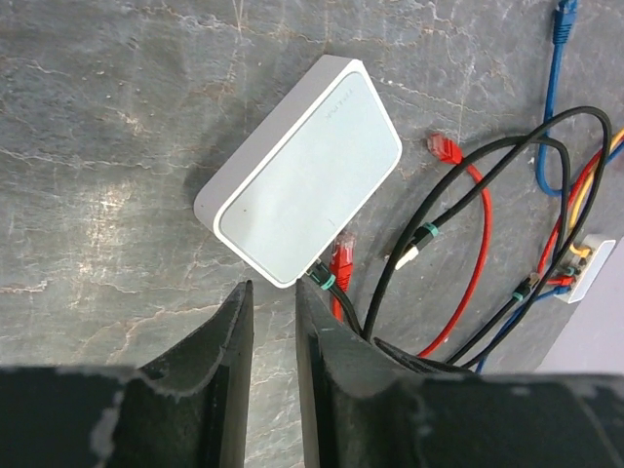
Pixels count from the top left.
### How far is it from point (168, 407) over to point (478, 73)?
(A) 43.2 centimetres
(B) 21.9 centimetres
(C) 30.8 centimetres
(D) 60.8 centimetres
C

### Taking point (292, 290) as the reference, how far behind it is point (577, 116) in depth?
(A) 8.9 centimetres
(B) 15.6 centimetres
B

### What's the distance to point (168, 407) from the camera position?
(A) 2.0 centimetres
(B) 4.1 centimetres
(C) 2.9 centimetres
(D) 1.4 centimetres
B

### What's the z-distance of point (526, 250) from the camera?
(A) 50.2 centimetres
(B) 108.0 centimetres
A

